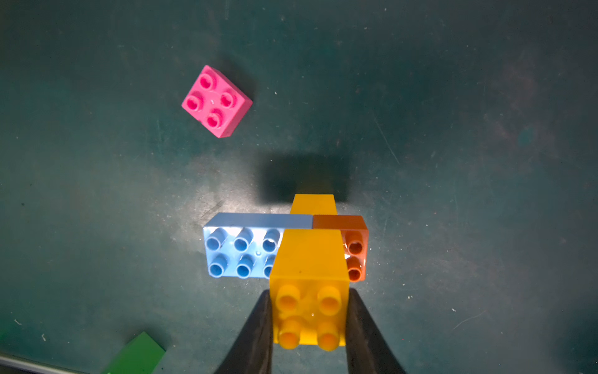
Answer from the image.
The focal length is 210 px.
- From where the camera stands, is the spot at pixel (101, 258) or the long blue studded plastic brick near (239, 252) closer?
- The long blue studded plastic brick near (239, 252).
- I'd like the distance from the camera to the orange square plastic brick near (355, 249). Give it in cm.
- ~11.5 centimetres.
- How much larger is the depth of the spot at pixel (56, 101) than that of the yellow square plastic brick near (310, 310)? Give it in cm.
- ~7.8 centimetres.
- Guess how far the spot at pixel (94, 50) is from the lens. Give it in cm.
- ~14.7 centimetres.
